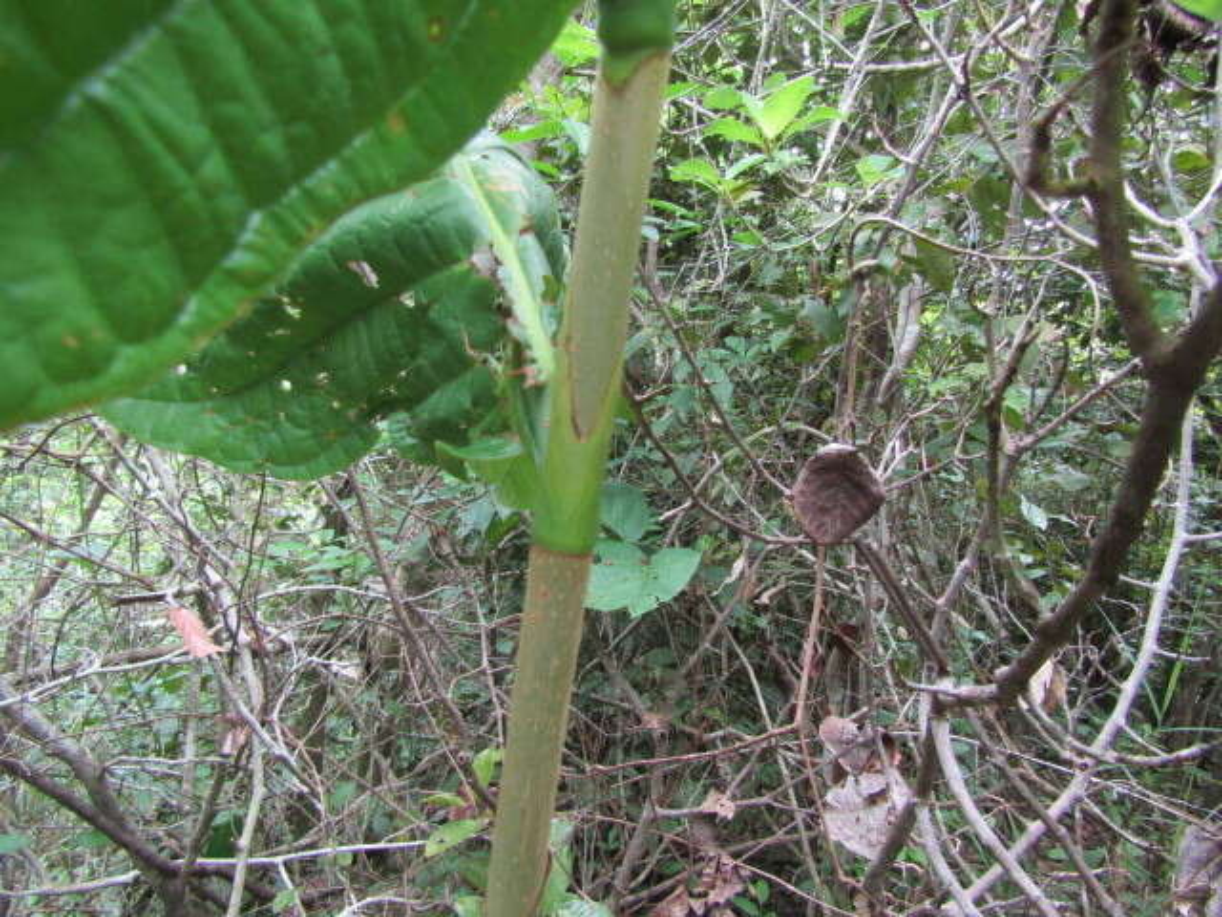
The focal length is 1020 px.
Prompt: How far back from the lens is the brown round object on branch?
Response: ~54.8 centimetres.

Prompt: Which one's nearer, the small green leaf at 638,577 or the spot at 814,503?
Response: The spot at 814,503.

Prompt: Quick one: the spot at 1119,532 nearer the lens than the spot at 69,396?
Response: Nope.

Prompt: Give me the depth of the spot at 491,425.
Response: ~46.4 centimetres.

